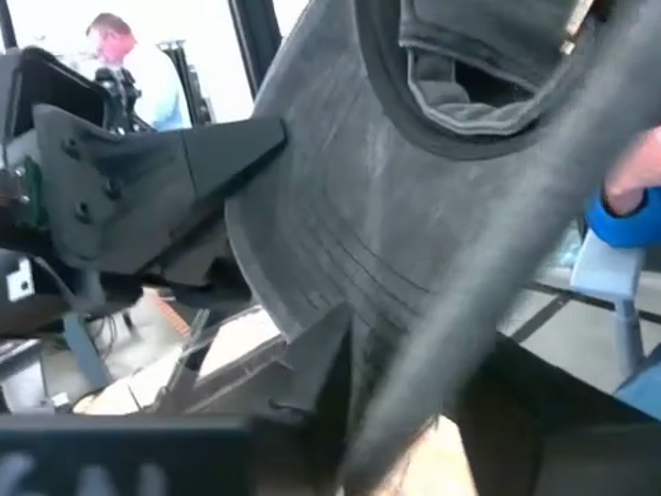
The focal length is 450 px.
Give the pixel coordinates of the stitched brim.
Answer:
[384, 318]

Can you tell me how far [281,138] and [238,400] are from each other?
0.121 metres

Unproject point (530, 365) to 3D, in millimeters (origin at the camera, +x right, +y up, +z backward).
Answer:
(33, -19, -71)

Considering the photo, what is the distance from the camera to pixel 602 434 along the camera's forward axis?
0.045 metres

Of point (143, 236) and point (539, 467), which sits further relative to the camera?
point (143, 236)

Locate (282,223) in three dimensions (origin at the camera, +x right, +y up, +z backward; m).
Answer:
(-0.017, 0.009, -0.169)

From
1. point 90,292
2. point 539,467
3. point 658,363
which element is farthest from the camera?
point 658,363

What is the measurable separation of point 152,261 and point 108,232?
21mm

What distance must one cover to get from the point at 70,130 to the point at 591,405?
179mm

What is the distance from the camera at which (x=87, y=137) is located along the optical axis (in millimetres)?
168

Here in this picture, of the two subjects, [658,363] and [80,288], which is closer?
[80,288]

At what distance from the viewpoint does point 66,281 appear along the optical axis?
0.592ft

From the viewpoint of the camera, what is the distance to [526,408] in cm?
6.0

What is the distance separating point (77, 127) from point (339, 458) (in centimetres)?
14.9

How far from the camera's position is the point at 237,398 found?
6.4cm

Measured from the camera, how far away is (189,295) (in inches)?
8.86

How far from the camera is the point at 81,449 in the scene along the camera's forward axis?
0.036m

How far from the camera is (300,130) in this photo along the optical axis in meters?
0.169
